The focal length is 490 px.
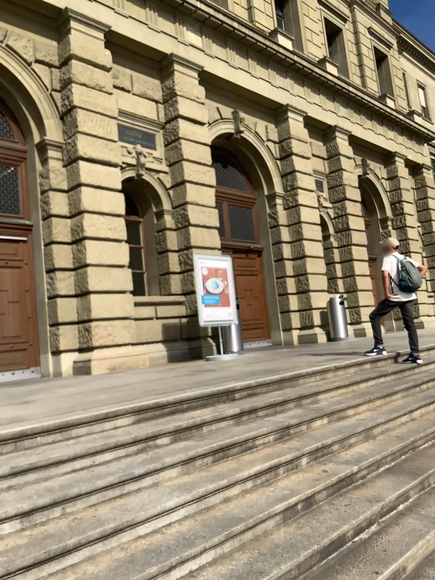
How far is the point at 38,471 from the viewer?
2.85 metres

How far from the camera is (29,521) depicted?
2.47 meters

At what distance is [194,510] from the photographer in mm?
2846

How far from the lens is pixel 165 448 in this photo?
329 cm

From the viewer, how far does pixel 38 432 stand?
330 centimetres

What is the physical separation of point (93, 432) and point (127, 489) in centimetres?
66

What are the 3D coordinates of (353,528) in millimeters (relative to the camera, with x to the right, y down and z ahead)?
(831, 1482, 2959)

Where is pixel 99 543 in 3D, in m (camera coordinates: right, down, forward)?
(-0.59, 1.31, 2.45)

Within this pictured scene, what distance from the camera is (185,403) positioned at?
4.22m

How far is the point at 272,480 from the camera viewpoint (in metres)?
3.35

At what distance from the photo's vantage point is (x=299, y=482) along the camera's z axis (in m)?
3.37

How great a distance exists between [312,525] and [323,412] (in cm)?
167

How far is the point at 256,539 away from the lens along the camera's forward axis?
276cm

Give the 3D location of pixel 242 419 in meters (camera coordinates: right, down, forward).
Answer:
(0.22, 1.15, 4.13)
